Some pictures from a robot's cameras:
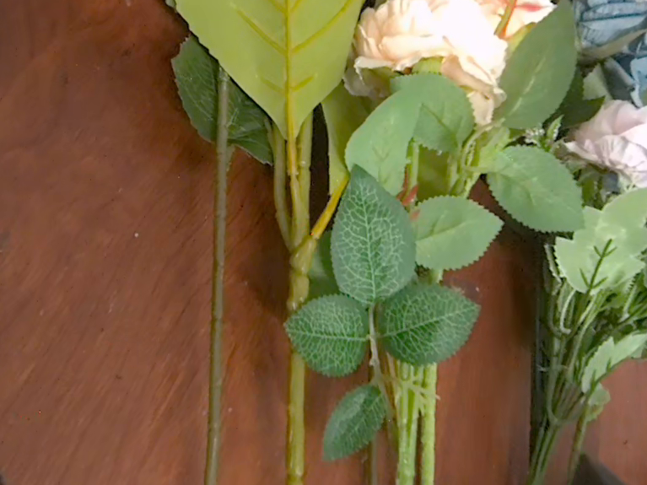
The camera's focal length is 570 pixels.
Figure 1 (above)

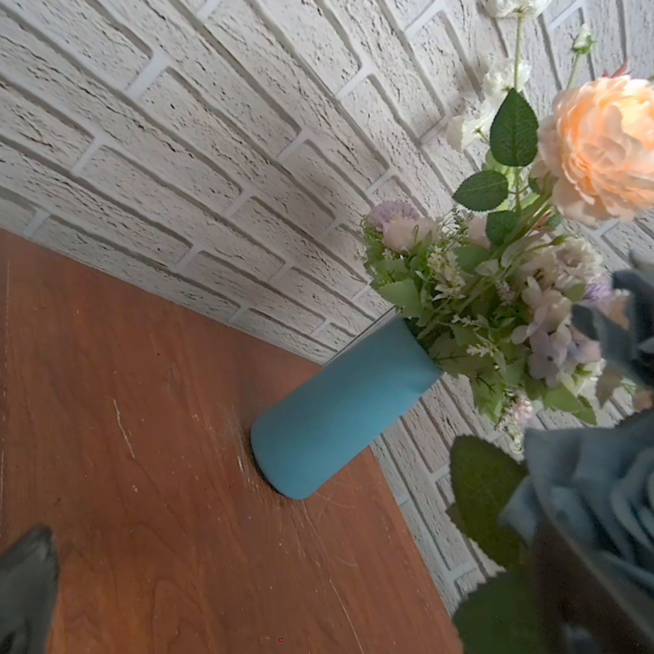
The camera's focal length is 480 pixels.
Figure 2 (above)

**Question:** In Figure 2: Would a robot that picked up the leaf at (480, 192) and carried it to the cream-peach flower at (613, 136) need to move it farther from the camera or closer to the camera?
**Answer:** Closer.

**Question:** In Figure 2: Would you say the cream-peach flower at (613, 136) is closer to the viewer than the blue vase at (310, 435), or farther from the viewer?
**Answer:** Closer.

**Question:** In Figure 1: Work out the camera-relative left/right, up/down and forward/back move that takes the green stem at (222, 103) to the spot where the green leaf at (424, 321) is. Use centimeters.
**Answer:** 8.2 cm right, 8.2 cm down and 0.8 cm back.

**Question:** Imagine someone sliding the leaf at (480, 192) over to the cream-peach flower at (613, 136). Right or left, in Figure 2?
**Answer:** Right.

